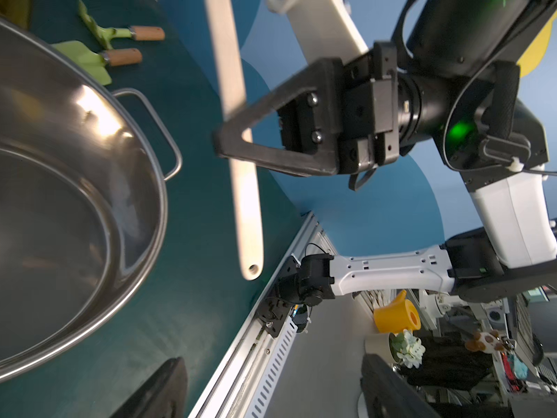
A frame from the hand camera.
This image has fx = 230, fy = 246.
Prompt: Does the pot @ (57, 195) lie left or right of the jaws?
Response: Left.

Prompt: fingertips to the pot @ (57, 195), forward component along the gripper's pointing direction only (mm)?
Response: 225mm.

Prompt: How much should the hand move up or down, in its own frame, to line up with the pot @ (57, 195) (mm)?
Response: 23mm down.

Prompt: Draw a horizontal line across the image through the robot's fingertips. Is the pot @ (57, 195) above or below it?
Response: Above.

